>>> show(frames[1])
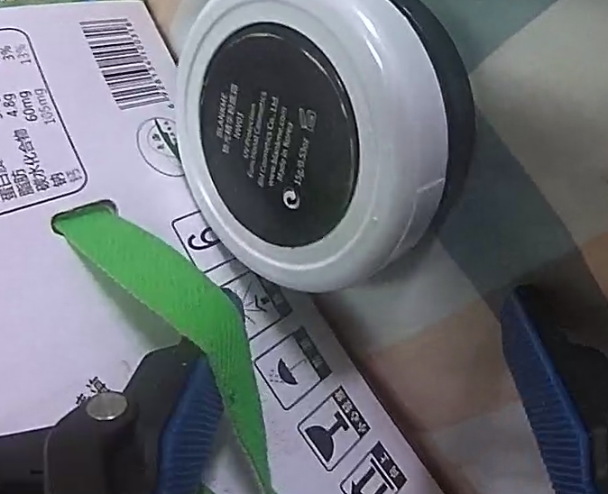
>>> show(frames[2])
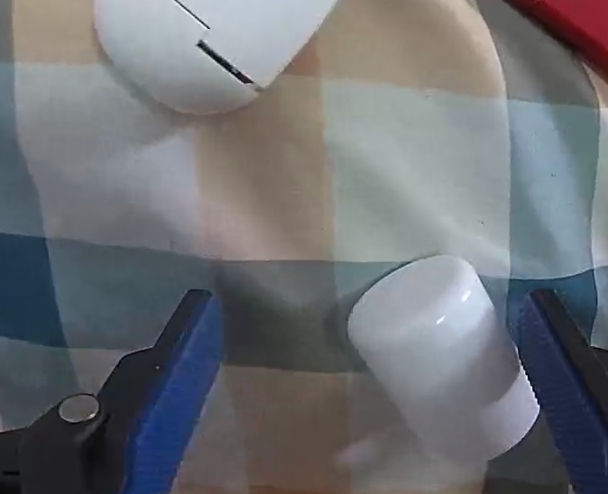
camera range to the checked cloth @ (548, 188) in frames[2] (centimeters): 13
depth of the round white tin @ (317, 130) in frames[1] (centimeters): 9
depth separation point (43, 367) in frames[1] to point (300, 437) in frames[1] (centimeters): 3
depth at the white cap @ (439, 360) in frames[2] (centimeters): 12
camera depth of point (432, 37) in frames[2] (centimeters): 12
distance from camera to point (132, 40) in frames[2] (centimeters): 11
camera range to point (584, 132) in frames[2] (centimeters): 12
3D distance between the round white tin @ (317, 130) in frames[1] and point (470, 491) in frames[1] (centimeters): 11
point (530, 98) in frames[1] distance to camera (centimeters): 9
